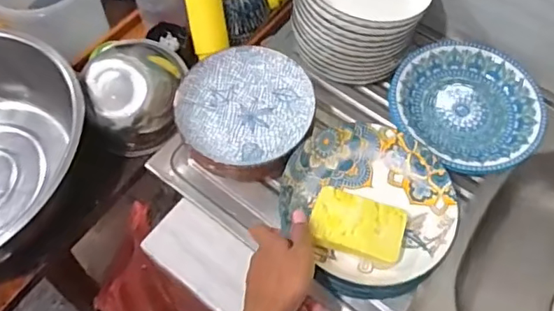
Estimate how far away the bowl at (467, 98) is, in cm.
82.1
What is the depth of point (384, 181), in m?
0.68
